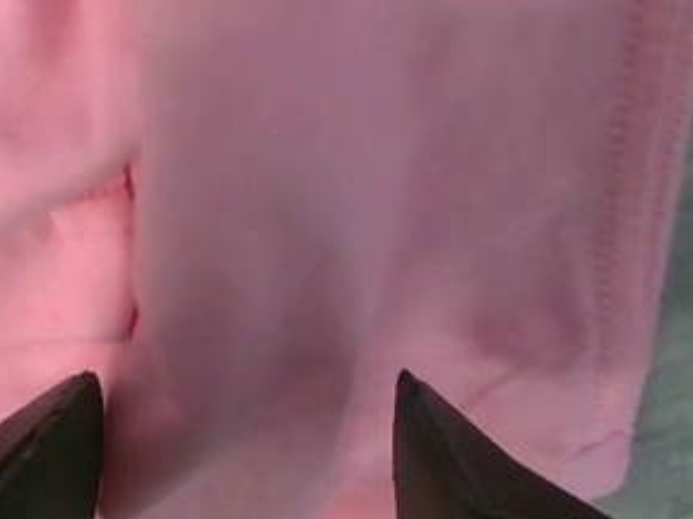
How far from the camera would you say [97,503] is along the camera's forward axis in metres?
0.143

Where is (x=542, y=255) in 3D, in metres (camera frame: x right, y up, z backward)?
(0.032, 0.001, -0.157)

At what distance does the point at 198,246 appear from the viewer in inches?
5.29

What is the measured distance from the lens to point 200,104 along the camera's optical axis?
0.411 ft

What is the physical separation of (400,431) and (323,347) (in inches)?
0.88

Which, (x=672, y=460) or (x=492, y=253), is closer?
(x=492, y=253)

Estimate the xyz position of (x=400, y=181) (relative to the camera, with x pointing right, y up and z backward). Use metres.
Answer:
(0.008, 0.012, -0.146)

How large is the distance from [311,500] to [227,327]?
45mm

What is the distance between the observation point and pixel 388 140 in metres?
0.142

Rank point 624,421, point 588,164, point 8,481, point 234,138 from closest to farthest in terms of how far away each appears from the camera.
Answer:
point 8,481 → point 234,138 → point 588,164 → point 624,421

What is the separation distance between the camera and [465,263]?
0.157 meters

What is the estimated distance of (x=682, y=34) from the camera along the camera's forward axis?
0.139m

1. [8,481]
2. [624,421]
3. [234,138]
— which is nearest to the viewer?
[8,481]

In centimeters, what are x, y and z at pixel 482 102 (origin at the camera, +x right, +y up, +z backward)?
(2.0, 2.4, -14.4)

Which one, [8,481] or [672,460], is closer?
[8,481]

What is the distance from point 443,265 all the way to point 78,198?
0.059m

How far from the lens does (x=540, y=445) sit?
17.0 centimetres

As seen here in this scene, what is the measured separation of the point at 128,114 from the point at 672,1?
0.078 meters

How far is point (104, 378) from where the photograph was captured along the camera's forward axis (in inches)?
6.13

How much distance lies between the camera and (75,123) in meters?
0.127

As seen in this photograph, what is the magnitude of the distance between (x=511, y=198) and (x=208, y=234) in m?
0.049

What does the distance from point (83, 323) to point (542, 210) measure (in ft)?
0.252
